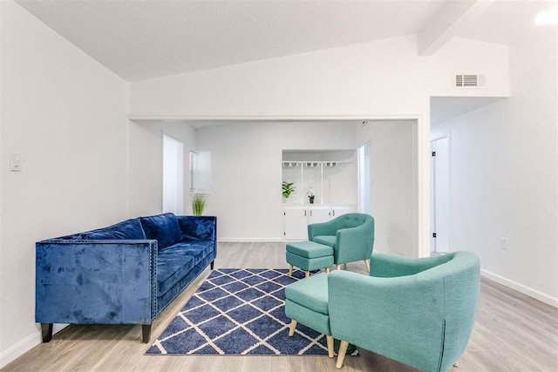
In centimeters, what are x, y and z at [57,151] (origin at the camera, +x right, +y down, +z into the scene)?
(-182, -29, 221)

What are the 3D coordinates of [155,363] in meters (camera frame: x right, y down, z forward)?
(-0.81, 1.17, 1.76)

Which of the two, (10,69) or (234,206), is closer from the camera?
(10,69)

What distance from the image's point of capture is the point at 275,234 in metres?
5.84

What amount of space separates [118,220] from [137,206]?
41 centimetres

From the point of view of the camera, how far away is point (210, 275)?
138 inches

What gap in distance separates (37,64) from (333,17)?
8.08 feet

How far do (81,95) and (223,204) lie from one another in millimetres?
3682

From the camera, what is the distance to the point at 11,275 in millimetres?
1825

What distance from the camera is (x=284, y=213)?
5.85 metres

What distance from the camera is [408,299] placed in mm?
1402

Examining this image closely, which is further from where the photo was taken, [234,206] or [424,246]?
[234,206]

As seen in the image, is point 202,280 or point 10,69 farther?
point 202,280

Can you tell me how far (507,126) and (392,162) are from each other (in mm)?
1343

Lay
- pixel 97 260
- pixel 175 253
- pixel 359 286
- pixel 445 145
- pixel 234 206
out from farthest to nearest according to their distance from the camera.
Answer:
pixel 234 206
pixel 445 145
pixel 175 253
pixel 97 260
pixel 359 286

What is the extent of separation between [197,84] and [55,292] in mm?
2409

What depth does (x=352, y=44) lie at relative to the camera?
10.2 ft

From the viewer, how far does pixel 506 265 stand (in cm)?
316

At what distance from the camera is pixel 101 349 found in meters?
1.93

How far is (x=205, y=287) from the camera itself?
3113 mm

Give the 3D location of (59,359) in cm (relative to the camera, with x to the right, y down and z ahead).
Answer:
(-149, 118, 183)

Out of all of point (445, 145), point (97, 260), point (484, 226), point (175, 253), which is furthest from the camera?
point (445, 145)

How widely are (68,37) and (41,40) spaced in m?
0.27
